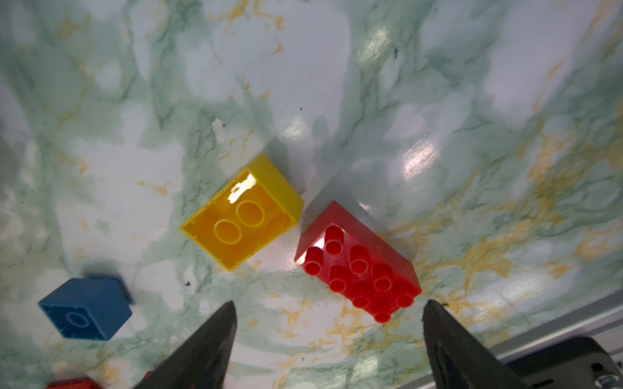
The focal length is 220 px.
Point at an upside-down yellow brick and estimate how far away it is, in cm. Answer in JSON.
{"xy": [242, 215], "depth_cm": 9.9}
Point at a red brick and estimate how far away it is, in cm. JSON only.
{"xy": [357, 269], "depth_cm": 10.5}
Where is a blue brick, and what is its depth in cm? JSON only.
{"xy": [86, 308], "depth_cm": 12.8}
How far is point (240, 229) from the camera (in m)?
0.10
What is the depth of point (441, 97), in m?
0.10
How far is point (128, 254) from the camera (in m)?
0.14
